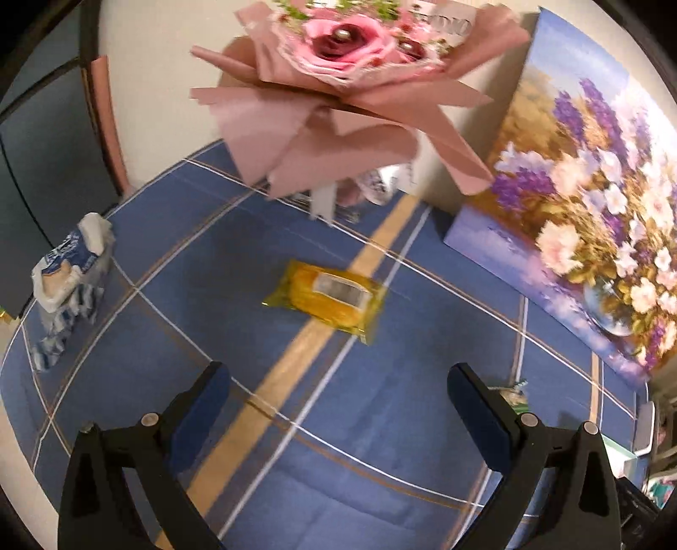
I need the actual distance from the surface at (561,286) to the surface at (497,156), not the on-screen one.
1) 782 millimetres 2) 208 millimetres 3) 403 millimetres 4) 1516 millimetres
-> 2)
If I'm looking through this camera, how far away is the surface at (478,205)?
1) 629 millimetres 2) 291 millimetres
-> 2)
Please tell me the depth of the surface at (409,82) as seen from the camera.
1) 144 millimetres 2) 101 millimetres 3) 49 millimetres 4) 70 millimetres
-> 1)
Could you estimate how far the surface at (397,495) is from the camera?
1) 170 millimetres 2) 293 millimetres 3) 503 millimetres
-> 1)
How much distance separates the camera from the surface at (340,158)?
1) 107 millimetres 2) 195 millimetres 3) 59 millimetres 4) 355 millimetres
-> 2)
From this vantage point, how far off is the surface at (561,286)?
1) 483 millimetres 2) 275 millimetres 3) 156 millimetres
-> 2)
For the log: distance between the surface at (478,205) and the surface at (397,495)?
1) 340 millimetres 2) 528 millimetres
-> 1)
